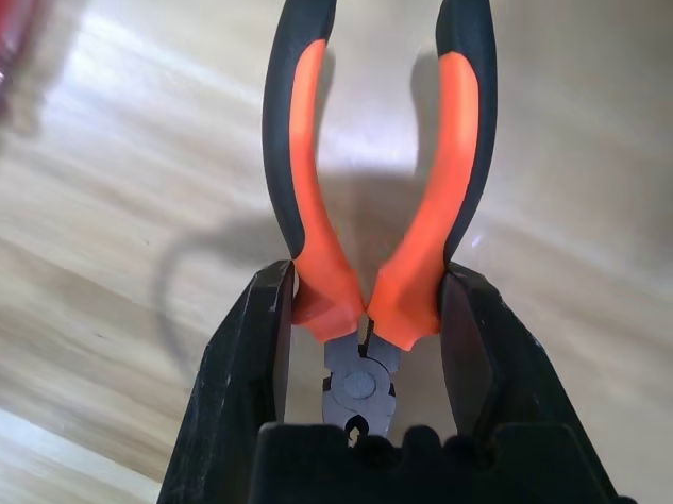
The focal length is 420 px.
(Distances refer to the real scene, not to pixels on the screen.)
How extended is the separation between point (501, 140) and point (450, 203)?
48 millimetres

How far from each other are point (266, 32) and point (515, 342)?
0.12 meters

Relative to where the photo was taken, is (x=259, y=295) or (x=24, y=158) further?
(x=24, y=158)

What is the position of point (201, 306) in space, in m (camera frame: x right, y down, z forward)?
(-0.046, 0.018, 0.142)

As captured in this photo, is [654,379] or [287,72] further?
[654,379]

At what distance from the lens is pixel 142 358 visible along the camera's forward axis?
0.14 meters

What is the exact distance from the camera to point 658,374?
137 millimetres

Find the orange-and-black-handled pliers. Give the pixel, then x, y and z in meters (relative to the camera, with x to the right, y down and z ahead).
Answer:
(426, 233), at (0.023, -0.005, 0.106)

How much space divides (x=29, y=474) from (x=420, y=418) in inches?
5.50

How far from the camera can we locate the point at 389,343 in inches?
4.64

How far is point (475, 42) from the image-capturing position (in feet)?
0.31

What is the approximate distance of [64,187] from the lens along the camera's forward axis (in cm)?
14.3

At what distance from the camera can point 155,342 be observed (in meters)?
0.14

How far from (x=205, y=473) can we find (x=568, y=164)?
0.13 m

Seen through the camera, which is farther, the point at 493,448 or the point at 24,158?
the point at 24,158

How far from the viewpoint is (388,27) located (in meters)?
0.14

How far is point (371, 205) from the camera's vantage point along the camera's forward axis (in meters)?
0.14

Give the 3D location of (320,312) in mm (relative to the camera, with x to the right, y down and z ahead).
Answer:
(-4, 16, 114)
